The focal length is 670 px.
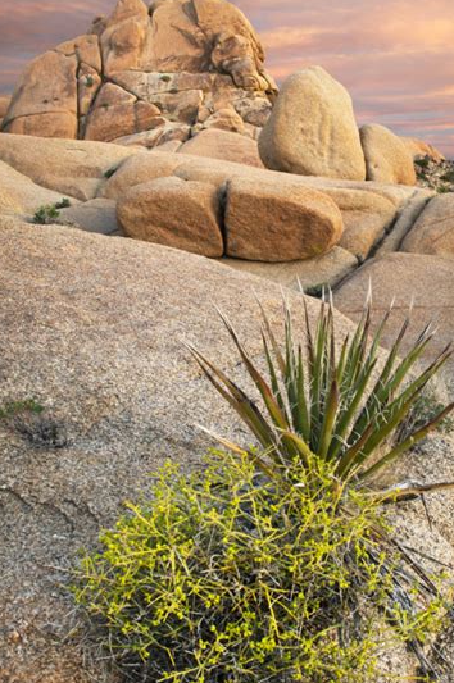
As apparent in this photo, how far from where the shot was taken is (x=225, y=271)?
9.69 meters

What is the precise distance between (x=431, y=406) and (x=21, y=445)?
3968mm

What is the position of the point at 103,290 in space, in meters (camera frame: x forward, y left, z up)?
(8.02, 1.46, 0.60)

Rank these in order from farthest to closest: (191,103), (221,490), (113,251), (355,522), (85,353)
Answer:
(191,103) > (113,251) > (85,353) > (221,490) > (355,522)

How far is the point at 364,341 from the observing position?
4.19 metres

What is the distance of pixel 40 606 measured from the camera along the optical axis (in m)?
3.56

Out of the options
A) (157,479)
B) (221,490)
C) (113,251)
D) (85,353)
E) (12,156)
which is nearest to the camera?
(221,490)

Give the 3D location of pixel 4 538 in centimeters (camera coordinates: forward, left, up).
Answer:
(406, 132, -118)

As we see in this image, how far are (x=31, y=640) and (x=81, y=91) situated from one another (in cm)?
4346

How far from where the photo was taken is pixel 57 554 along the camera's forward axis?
12.9 feet

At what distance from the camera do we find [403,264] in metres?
13.5

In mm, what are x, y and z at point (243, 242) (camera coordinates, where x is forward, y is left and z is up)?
(14973, -361, 2194)

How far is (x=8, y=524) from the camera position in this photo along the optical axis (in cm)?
419

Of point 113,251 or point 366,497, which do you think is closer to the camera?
point 366,497

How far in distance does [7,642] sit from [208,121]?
135ft

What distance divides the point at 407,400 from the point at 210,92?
43111 mm

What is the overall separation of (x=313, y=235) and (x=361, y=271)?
171cm

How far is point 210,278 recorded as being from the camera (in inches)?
361

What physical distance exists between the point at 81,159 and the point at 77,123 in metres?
22.5

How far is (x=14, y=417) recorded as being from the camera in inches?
209

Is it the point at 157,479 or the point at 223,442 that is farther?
the point at 157,479

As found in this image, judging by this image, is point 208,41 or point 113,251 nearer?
point 113,251

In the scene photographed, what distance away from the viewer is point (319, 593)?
3489 mm
